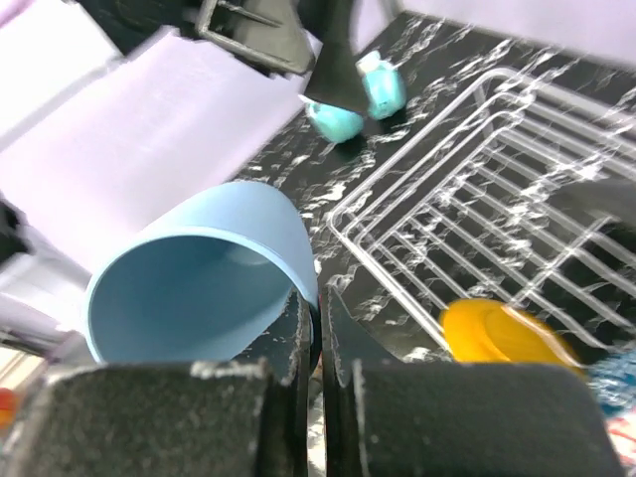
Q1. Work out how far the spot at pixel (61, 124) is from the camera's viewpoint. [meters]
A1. Roughly 0.613 m from the viewpoint.

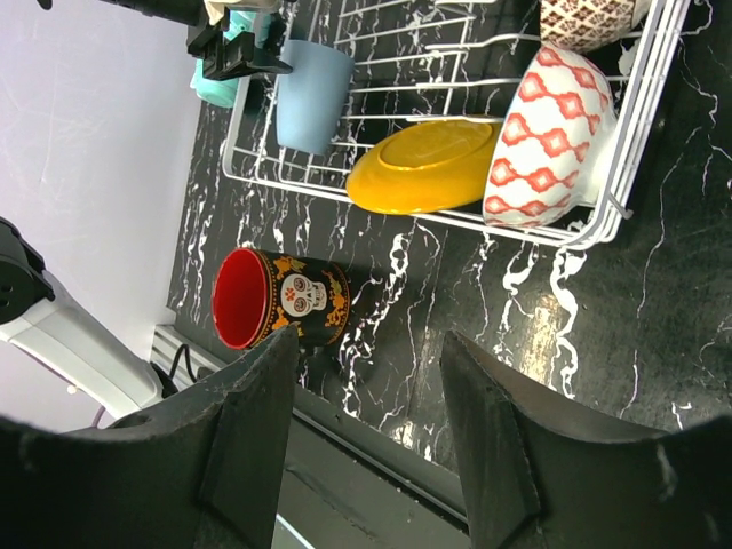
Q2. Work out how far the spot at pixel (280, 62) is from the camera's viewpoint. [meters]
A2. Roughly 0.425 m from the viewpoint.

